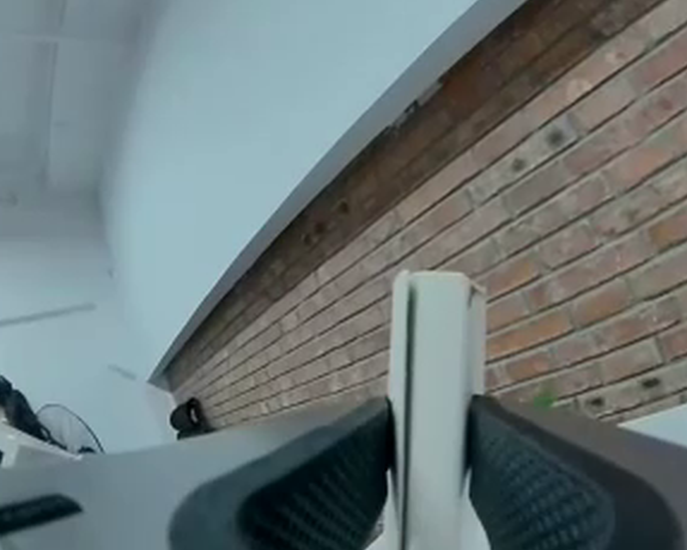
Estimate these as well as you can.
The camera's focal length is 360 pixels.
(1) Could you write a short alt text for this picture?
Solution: Two dark gripper fingers hold a pale upright object in front of a brick wall.
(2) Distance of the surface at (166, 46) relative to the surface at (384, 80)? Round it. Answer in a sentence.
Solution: As the crow flies, the surface at (384, 80) to the surface at (166, 46) is 1.41 meters.
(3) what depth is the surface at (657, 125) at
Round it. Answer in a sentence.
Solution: The camera is separated from the surface at (657, 125) by 0.40 meters.
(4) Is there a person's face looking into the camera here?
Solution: No, there is no face in view.
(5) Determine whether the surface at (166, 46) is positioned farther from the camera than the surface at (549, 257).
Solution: yes
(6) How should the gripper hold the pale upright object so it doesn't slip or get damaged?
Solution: Firmly but gently, on both sides
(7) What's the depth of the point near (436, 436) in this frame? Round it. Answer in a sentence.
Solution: In this image, the depth of the point near (436, 436) is roughly 0.10 meters.
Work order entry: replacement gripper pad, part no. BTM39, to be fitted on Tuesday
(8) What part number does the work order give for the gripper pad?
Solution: BTM39
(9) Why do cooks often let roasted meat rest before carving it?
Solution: Resting helps the meat keep more of its juices when it is cut.
